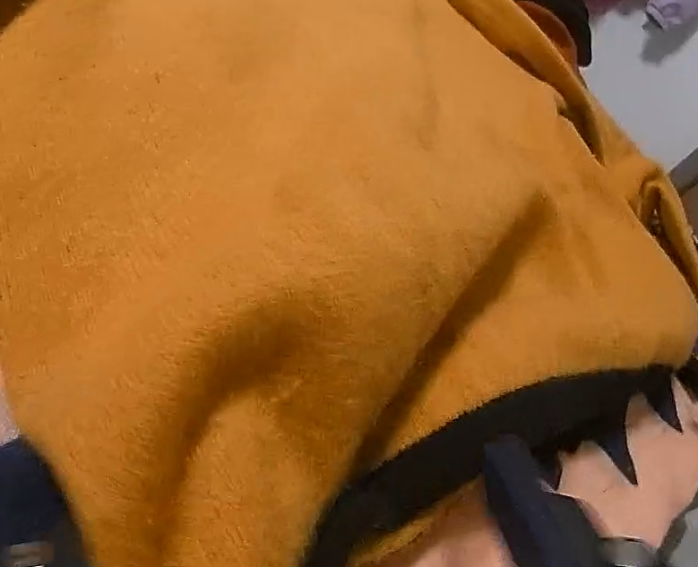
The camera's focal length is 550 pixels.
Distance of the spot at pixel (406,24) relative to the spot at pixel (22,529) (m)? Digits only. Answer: 0.295
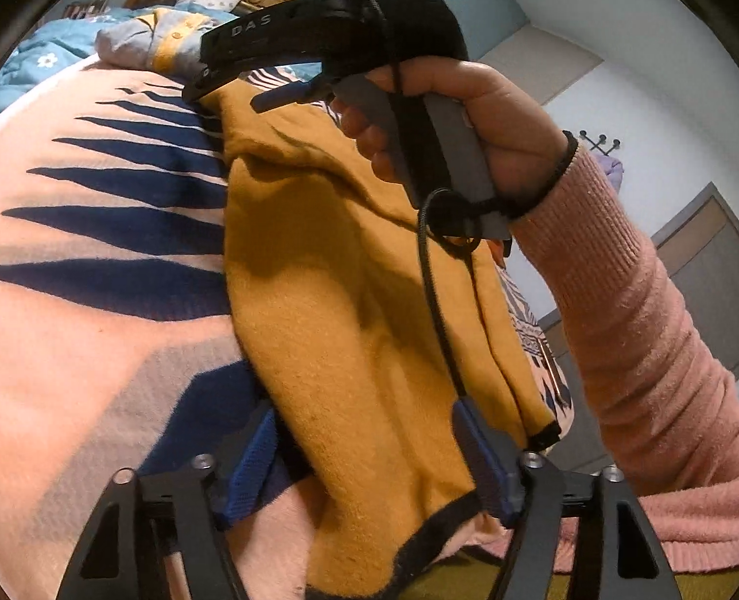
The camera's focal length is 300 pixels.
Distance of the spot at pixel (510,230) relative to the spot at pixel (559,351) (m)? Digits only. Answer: 1.648
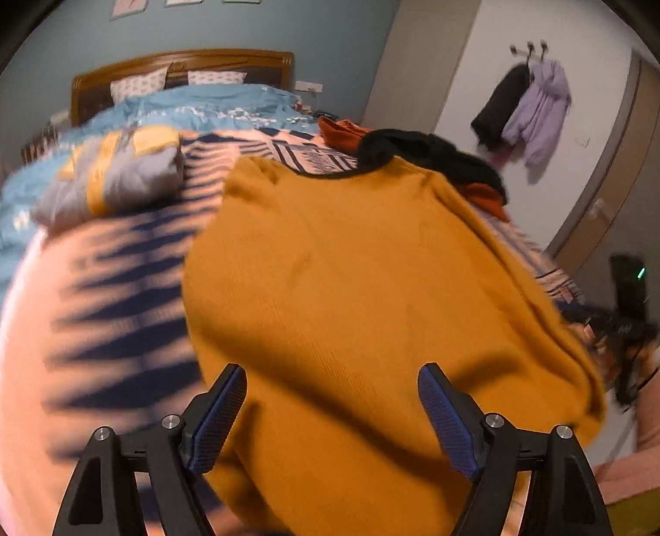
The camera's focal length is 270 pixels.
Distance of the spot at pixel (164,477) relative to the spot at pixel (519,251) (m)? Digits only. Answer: 0.581
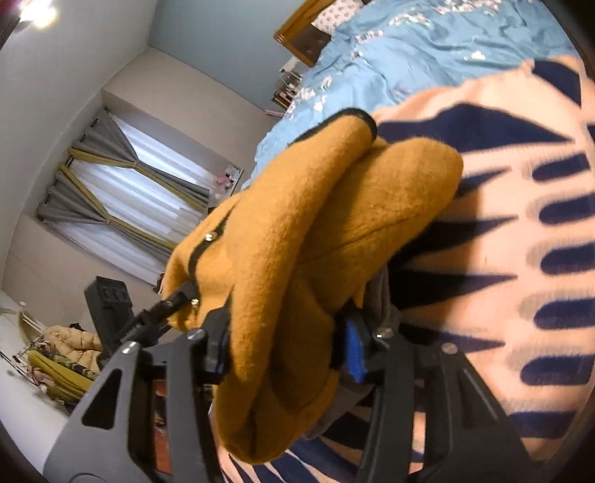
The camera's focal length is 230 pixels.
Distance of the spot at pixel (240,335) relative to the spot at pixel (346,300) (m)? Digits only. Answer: 0.046
